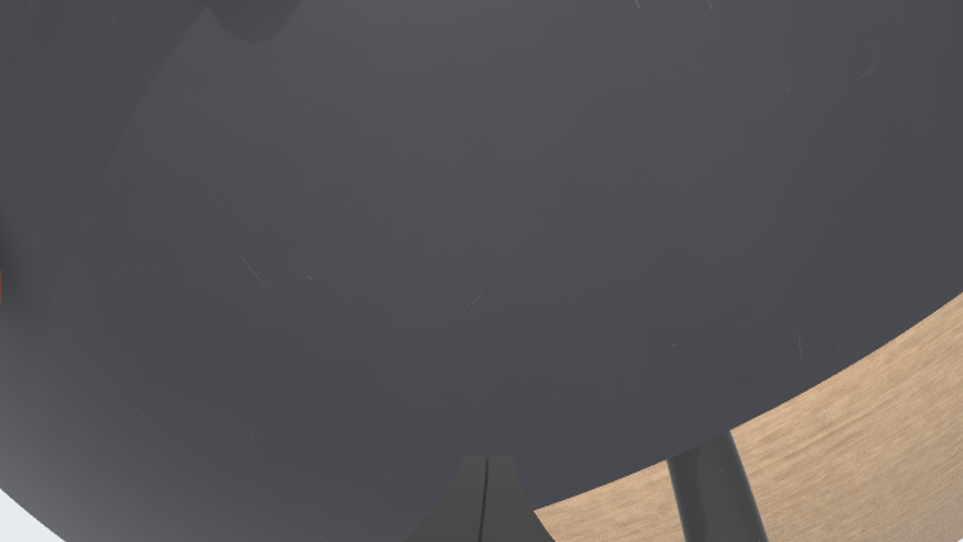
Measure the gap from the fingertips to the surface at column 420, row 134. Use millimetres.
~98 mm
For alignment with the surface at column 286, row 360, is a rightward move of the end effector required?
No
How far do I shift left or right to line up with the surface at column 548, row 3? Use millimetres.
17 mm right
